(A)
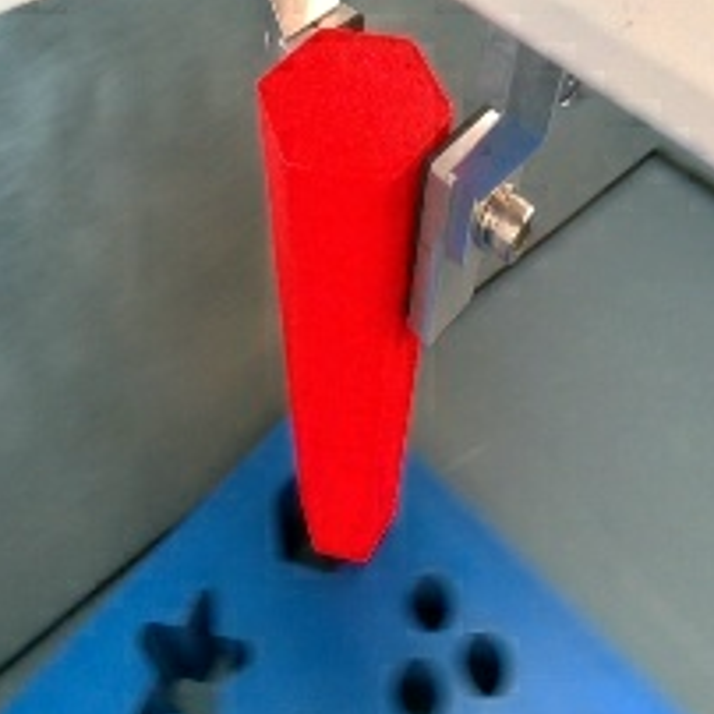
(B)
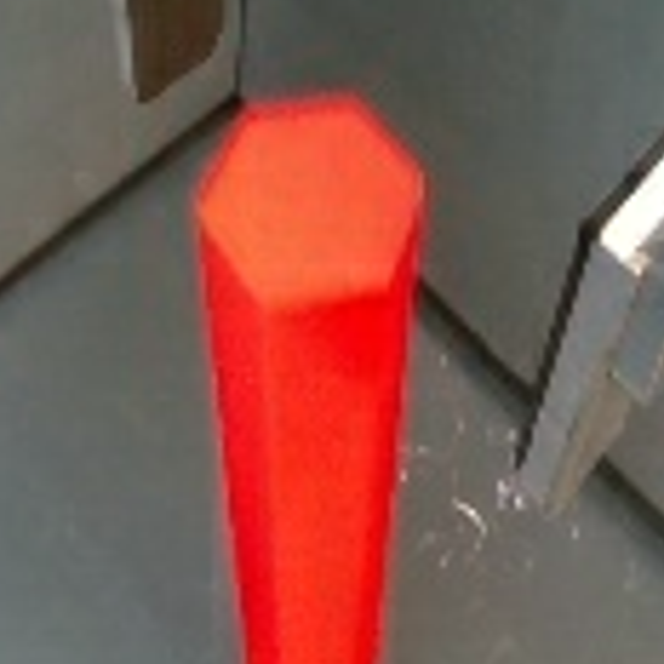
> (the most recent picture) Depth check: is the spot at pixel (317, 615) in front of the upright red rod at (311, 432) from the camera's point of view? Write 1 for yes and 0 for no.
0
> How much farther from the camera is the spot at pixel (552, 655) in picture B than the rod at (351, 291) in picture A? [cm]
14.8 cm
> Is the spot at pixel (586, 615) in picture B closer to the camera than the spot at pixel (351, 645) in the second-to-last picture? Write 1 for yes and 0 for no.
0
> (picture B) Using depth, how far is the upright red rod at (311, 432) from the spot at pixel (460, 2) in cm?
about 20.4 cm
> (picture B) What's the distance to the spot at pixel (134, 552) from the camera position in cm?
about 29.4 cm
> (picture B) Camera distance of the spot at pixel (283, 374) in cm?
about 15.8 cm
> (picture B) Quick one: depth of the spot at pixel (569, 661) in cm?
about 27.9 cm
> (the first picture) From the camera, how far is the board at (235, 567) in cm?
about 23.1 cm
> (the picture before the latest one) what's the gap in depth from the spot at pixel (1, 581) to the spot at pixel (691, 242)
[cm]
about 15.3 cm
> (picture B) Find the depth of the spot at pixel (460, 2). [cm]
about 33.7 cm
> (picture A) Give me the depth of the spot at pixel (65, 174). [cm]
about 26.4 cm
